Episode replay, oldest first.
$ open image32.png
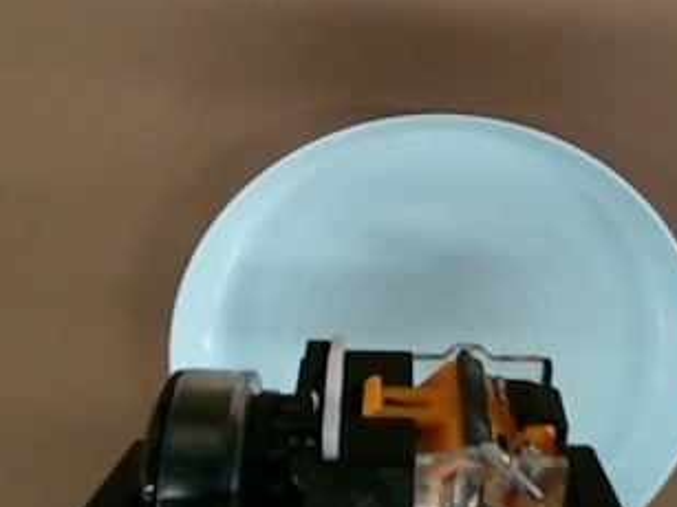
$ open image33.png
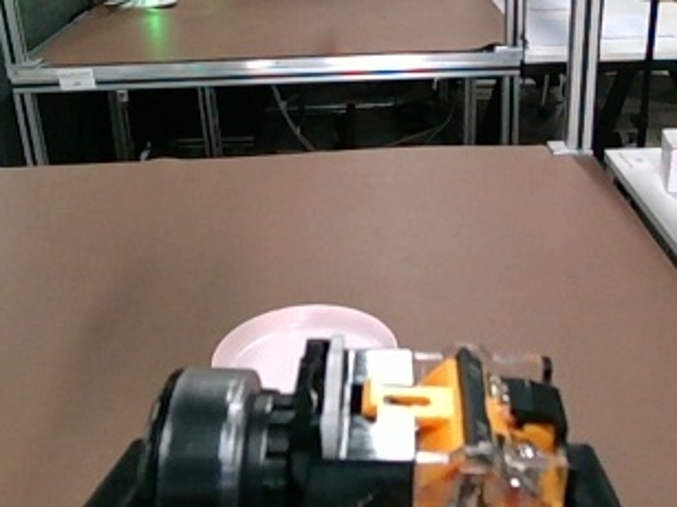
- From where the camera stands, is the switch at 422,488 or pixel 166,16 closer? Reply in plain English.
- It looks like the switch at 422,488 is nearer.
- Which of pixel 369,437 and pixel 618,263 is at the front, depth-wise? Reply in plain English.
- Pixel 369,437 is closer to the camera.
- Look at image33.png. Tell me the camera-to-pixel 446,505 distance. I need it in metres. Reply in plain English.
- About 0.135 m from the camera.
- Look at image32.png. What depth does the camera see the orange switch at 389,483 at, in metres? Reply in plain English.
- It's roughly 0.133 m from the lens.
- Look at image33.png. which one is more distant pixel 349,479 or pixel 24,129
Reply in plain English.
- Pixel 24,129 is the farther one.
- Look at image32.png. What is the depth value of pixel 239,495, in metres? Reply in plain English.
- I'd say 0.138 m.
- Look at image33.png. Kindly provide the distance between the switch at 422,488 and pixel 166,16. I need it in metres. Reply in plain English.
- My estimate is 2.441 m.
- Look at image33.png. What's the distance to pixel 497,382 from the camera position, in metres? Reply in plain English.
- It's 0.149 m away.
